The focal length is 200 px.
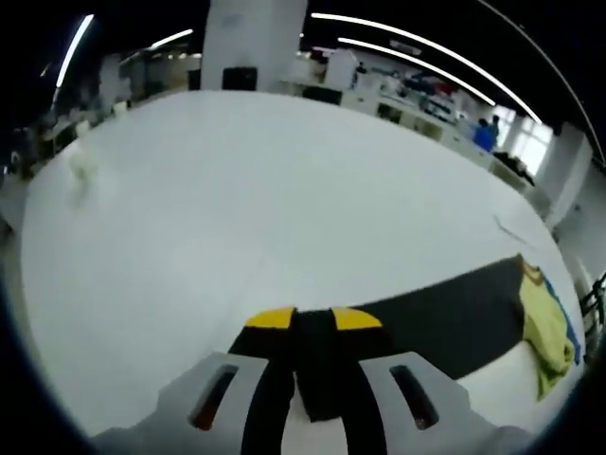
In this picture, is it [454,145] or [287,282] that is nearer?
[287,282]

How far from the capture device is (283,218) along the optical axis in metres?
0.22

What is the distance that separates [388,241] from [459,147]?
227.9cm

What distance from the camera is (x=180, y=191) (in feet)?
0.74

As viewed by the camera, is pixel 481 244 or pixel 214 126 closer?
pixel 481 244

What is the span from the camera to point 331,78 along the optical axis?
5.738 feet

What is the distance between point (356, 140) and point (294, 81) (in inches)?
77.99

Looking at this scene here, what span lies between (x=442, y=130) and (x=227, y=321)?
7.955ft

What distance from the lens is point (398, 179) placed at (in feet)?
1.14

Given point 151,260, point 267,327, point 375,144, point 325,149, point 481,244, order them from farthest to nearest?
point 375,144, point 325,149, point 481,244, point 151,260, point 267,327

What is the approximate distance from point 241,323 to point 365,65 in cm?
679.4

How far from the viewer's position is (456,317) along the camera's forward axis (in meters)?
0.15

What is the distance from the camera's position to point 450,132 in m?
1.64

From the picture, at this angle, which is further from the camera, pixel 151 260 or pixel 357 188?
pixel 357 188

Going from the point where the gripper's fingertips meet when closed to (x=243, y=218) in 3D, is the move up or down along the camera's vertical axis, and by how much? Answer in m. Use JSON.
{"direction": "up", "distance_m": 0.055}

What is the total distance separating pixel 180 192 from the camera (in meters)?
0.22

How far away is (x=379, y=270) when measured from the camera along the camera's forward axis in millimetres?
188

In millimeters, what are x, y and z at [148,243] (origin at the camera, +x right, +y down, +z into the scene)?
(-171, 22, 160)

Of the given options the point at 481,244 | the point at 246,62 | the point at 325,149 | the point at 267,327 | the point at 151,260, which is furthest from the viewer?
the point at 246,62

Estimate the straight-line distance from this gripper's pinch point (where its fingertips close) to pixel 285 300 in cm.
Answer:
3.5

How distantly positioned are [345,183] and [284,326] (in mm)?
245

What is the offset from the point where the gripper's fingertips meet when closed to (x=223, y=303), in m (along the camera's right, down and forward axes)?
(-0.066, 0.014, 0.015)

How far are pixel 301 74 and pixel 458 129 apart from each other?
2.28 metres

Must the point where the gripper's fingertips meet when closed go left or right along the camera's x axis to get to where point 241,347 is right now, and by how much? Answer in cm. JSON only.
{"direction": "left", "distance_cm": 2.5}

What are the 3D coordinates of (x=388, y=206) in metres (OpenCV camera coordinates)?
(0.111, -0.023, 0.273)

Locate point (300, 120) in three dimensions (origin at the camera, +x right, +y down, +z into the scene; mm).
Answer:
(-29, -286, 518)

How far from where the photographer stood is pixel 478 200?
0.39m
